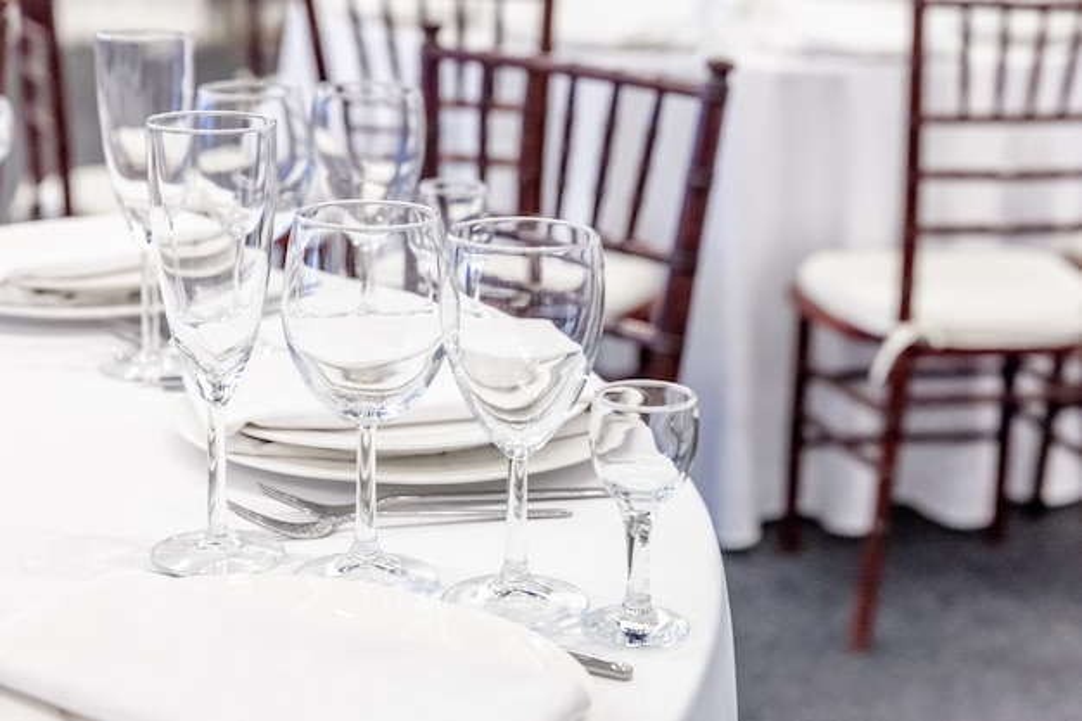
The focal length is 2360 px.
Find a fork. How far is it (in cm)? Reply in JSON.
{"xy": [426, 500], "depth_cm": 123.2}
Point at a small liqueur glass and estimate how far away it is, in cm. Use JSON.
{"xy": [642, 486], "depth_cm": 111.1}
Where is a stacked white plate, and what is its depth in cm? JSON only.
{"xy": [398, 445], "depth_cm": 125.8}
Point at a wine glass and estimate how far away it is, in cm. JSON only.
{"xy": [213, 294], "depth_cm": 115.5}
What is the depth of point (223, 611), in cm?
102.7
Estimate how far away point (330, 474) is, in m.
1.25
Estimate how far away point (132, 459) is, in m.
1.28
